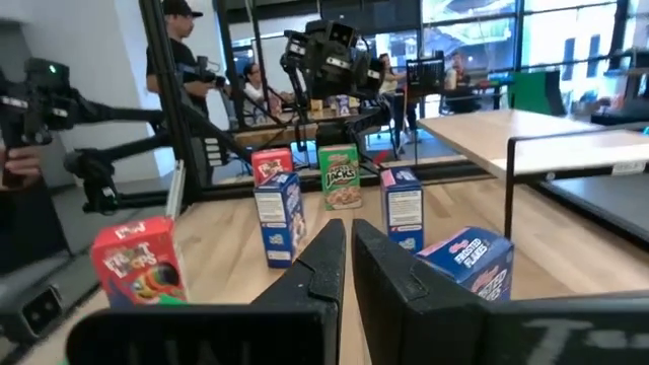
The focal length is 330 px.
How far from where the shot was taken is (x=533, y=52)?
3559 millimetres

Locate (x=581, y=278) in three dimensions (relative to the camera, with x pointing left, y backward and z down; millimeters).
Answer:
(-270, -339, 104)

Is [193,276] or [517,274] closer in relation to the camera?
[517,274]

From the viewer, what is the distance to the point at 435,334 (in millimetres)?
47

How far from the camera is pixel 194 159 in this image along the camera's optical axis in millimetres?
762

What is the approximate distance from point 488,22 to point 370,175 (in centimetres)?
359.1

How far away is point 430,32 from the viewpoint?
3.388 m

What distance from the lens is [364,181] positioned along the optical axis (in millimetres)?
696

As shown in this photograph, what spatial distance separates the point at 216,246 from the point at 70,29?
3628mm

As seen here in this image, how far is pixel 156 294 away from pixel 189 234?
20.9 cm

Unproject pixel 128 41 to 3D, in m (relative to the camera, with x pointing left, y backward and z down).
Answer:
(1.861, -3.122, -1.321)

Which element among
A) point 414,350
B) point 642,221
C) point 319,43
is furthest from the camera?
point 319,43

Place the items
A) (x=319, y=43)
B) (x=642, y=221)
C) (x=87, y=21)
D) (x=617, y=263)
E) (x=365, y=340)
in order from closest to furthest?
(x=365, y=340) → (x=617, y=263) → (x=642, y=221) → (x=319, y=43) → (x=87, y=21)

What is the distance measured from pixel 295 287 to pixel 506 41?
4.256 meters

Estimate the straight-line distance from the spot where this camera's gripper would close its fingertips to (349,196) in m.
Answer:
0.519

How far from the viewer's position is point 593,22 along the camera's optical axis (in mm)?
3525

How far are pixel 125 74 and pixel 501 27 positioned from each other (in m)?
3.871

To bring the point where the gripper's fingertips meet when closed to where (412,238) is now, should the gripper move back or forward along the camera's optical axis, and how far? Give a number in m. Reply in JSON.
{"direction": "forward", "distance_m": 0.291}

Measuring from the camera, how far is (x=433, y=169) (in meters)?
0.678

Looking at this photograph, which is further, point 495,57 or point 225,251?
point 495,57

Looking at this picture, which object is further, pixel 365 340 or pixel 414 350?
pixel 365 340

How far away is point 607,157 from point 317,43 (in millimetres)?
426

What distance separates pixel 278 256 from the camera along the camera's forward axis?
0.444 m

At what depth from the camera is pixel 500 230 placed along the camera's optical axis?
1.448ft

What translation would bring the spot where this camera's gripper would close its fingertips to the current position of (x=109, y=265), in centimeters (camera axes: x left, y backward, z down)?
(23.6, -23.6, 7.3)

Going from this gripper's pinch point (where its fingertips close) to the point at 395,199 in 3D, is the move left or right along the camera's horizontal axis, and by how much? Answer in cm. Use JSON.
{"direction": "right", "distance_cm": 7.5}

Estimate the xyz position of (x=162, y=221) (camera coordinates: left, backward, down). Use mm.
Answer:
(180, -370, 48)
